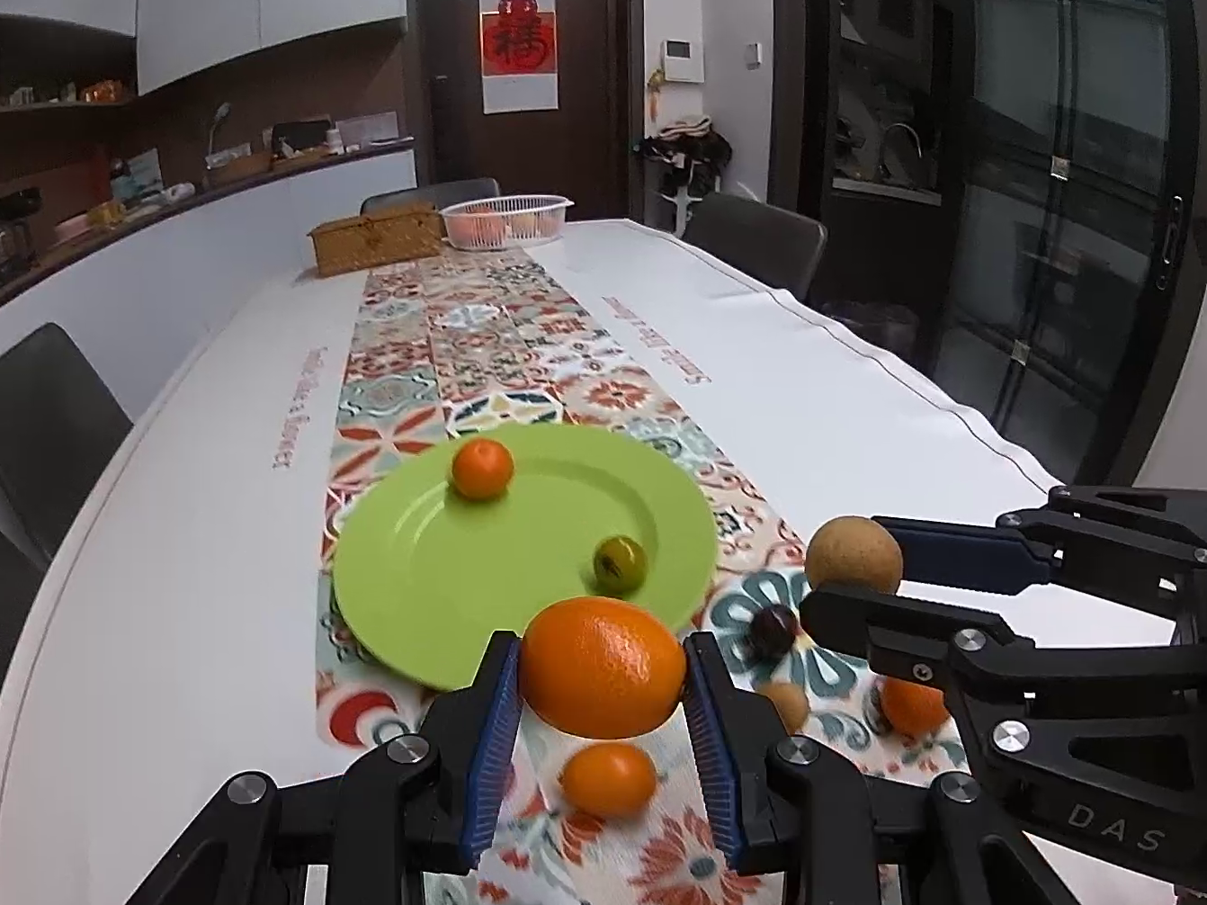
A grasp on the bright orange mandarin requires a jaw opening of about 1.6 inches.
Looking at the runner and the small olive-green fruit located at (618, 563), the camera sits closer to the small olive-green fruit.
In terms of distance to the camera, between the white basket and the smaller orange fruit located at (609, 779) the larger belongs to the white basket.
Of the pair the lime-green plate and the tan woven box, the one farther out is the tan woven box.
